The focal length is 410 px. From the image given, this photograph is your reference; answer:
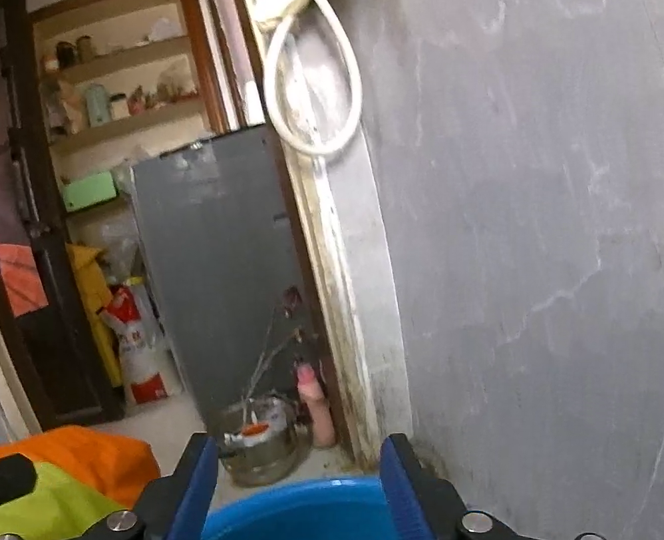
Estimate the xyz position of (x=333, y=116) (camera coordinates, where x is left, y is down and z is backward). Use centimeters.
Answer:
(-0.8, -30.2, -76.4)

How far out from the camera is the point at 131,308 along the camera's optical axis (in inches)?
58.11

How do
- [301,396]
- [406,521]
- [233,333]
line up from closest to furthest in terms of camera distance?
[406,521]
[301,396]
[233,333]

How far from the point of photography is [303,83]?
73.9 centimetres

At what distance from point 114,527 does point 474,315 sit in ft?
2.001

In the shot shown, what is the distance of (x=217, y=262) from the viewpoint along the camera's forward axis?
1.079 meters

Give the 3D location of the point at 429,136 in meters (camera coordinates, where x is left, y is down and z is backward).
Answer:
(-0.152, -0.210, -0.600)

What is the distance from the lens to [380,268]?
829 mm

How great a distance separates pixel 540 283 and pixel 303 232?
50.0 cm

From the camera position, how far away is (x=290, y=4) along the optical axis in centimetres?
59.4

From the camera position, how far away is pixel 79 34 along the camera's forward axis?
1.602 metres

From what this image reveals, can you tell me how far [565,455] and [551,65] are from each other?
485 mm

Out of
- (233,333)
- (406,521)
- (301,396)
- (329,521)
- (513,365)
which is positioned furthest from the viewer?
(233,333)

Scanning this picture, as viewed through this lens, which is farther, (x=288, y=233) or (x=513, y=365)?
(x=288, y=233)

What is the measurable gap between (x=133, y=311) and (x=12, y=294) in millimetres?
507

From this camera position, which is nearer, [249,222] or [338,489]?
[338,489]

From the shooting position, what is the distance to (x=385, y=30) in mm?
599

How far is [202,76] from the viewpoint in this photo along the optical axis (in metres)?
1.785

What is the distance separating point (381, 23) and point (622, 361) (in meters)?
0.603

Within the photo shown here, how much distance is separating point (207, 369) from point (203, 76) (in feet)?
4.777

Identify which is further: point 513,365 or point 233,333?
point 233,333

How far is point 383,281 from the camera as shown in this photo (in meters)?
0.835

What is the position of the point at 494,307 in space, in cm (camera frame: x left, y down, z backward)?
(-23.7, 4.7, -56.4)
